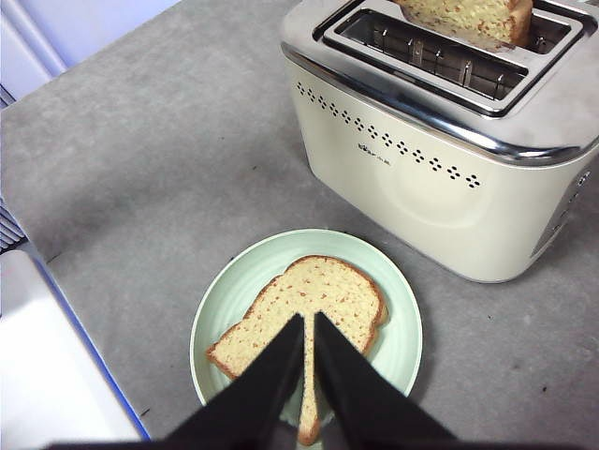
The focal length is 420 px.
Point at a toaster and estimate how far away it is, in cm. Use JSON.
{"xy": [430, 178], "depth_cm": 29.8}
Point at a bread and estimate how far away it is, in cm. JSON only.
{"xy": [318, 294], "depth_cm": 38.4}
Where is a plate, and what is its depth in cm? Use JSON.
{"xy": [234, 301], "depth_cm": 40.2}
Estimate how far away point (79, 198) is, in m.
0.53
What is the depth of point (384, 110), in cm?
28.6
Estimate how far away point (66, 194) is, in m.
0.54
